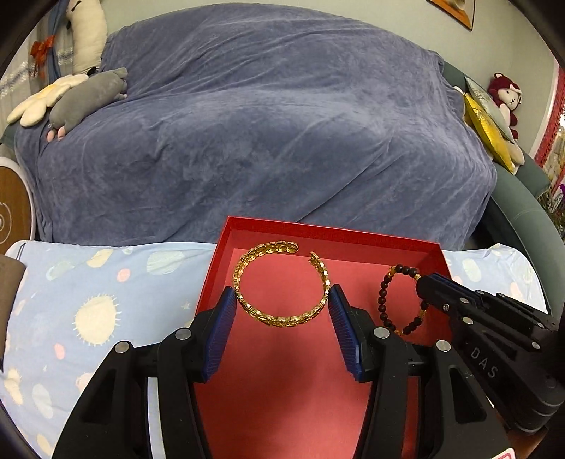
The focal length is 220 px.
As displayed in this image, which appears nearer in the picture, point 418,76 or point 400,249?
point 400,249

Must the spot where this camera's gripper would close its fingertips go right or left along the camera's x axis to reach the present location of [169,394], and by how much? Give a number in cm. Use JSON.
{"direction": "left", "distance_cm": 3.2}

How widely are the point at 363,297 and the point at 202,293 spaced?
16.0 cm

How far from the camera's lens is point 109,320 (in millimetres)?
161

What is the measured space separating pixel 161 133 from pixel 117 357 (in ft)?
2.09

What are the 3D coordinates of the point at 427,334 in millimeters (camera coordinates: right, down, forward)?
(160, 108, 187)

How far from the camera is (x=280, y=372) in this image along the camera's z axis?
162 mm

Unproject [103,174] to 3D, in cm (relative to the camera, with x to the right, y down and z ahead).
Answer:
(-59.8, -20.8, 52.3)

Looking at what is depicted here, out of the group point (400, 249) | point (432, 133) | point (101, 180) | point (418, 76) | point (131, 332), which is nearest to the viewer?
point (131, 332)

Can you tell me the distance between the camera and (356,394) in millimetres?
150

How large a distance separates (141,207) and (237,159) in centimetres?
37.9

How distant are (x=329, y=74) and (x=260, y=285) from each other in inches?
36.40

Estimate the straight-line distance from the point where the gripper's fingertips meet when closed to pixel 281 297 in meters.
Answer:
0.08

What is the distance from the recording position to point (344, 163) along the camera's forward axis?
1.952ft

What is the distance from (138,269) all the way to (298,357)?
193 millimetres

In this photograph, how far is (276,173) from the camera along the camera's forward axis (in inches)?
23.54

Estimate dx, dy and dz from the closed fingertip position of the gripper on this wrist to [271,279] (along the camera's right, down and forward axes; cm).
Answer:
(-1.3, 0.8, 9.1)

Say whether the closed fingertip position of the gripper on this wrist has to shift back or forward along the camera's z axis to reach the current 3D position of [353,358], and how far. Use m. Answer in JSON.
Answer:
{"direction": "back", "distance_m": 0.061}

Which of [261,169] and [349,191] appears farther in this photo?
[349,191]

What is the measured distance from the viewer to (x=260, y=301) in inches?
8.04

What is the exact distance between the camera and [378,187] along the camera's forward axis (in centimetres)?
64.4

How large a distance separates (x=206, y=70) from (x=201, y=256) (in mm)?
882

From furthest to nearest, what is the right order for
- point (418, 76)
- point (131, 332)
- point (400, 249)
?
point (418, 76)
point (400, 249)
point (131, 332)

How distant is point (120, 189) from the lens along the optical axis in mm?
570

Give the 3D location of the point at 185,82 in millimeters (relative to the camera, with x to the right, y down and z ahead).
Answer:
(-419, -663, 691)

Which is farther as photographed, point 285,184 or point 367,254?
point 285,184

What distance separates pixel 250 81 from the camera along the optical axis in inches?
27.55
